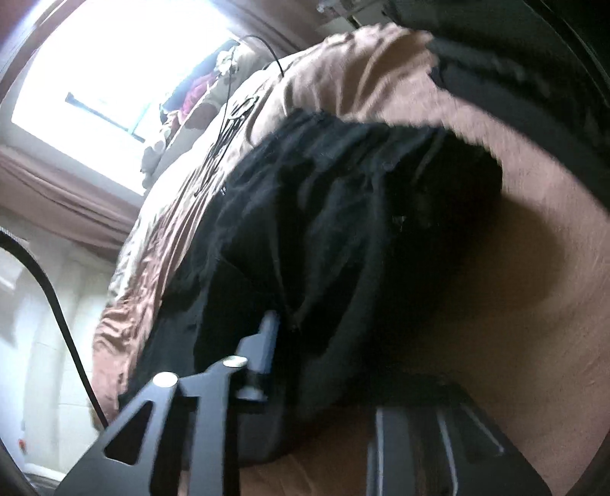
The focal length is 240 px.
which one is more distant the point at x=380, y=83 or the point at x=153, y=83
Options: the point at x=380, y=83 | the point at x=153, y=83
the point at x=153, y=83
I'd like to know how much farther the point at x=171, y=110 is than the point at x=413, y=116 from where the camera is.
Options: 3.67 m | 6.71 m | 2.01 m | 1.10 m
1.10 m
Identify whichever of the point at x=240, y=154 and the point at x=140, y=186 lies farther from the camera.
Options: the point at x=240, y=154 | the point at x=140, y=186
the point at x=140, y=186
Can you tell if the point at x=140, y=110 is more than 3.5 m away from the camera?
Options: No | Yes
No
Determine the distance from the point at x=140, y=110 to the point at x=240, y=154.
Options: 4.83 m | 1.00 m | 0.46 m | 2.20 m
2.20 m
